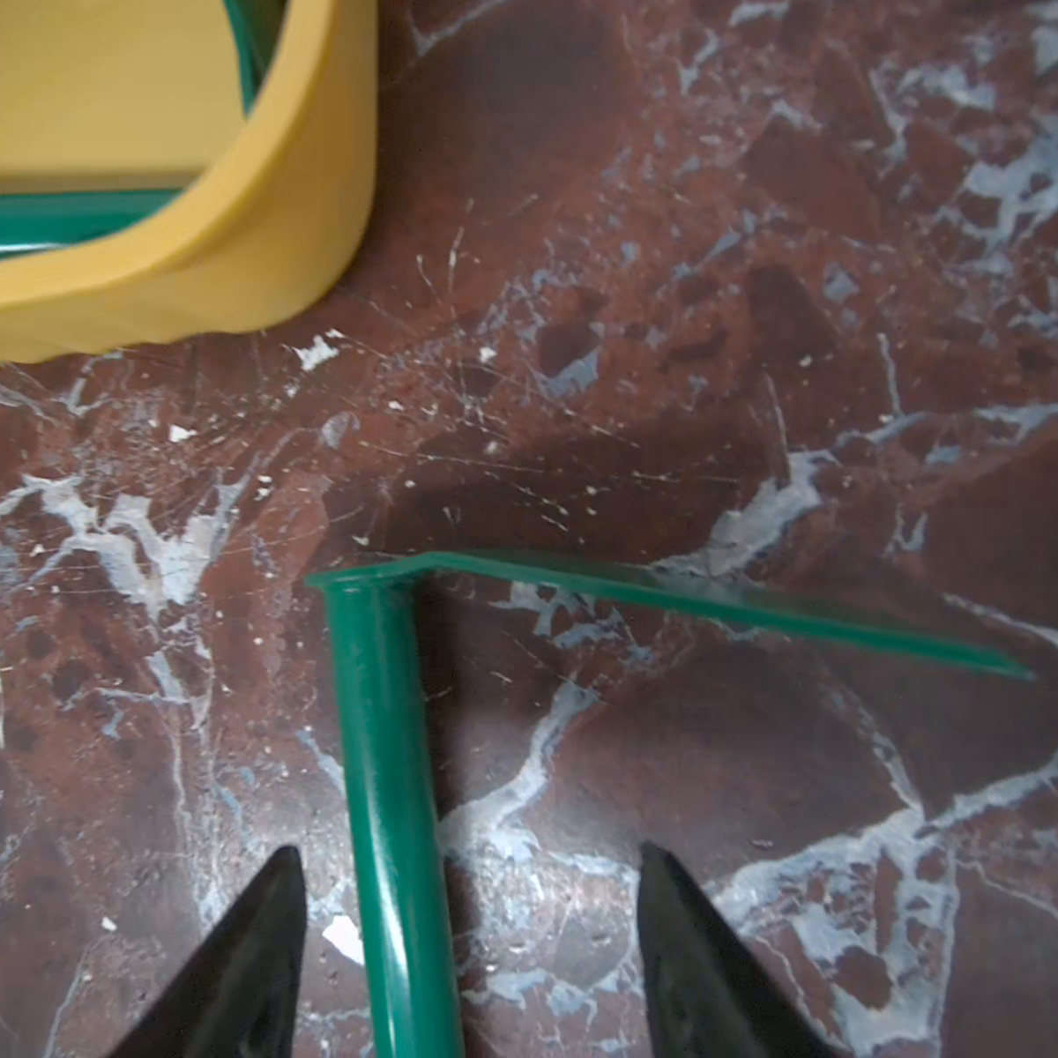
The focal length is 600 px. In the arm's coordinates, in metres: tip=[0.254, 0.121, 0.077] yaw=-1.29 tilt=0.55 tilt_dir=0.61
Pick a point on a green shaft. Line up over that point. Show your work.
Green shaft: at (371, 607)
Going straight down, the gripper lands at: (519, 741)
Offset right in the picture ~ -0.034 m
Offset up in the picture ~ 0.036 m
Picture right, in the arm's axes = (cos(yaw), sin(yaw)) = (cos(-1.29), sin(-1.29)) = (0.277, -0.961)
Picture up, in the arm's axes = (-sin(yaw), cos(yaw)) = (0.961, 0.277)
Move = offset right * picture right + offset up * picture up = -0.034 * (0.277, -0.961) + 0.036 * (0.961, 0.277) = (0.025, 0.043) m
Target = tip + move = (0.254, 0.121) + (0.025, 0.043) = (0.279, 0.164) m
Distance to move = sqrt(0.025**2 + 0.043**2) = 0.050 m
Lined up to begin with (within 0.02 m)? 0.050 >= 0.02, so no
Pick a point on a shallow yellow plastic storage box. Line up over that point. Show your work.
Shallow yellow plastic storage box: at (12, 93)
Going straight down, the gripper lands at: (519, 741)
Offset right in the picture ~ -0.169 m
Offset up in the picture ~ 0.190 m
Picture right, in the arm's axes = (cos(yaw), sin(yaw)) = (cos(-1.29), sin(-1.29)) = (0.277, -0.961)
Picture up, in the arm's axes = (-sin(yaw), cos(yaw)) = (0.961, 0.277)
Move = offset right * picture right + offset up * picture up = -0.169 * (0.277, -0.961) + 0.190 * (0.961, 0.277) = (0.136, 0.215) m
Target = tip + move = (0.254, 0.121) + (0.136, 0.215) = (0.390, 0.336) m
Distance to move = sqrt(0.136**2 + 0.215**2) = 0.254 m
Lined up to begin with (within 0.02 m)? 0.254 >= 0.02, so no
